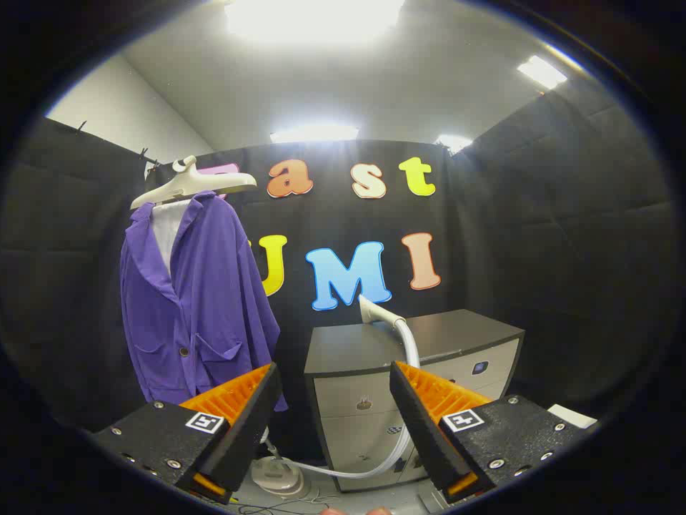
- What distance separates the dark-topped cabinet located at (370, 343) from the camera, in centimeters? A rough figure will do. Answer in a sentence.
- The camera is separated from the dark-topped cabinet located at (370, 343) by 52 cm.
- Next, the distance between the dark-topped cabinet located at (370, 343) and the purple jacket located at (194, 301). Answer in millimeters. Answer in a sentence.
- The distance from the dark-topped cabinet located at (370, 343) to the purple jacket located at (194, 301) is 410 mm.
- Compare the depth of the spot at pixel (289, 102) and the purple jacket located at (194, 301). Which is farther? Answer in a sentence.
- Measured from the camera, the farther of the spot at pixel (289, 102) and the purple jacket located at (194, 301) is the spot at pixel (289, 102).
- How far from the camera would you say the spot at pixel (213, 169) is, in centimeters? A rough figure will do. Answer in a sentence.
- The estimated depth of the spot at pixel (213, 169) from the camera is 97 cm.
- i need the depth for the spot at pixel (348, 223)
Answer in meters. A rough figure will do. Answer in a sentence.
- The spot at pixel (348, 223) sits 1.08 m from the camera.
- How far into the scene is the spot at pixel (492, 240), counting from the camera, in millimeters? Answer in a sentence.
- Seen from the camera, the spot at pixel (492, 240) lies at a depth of 915 mm.
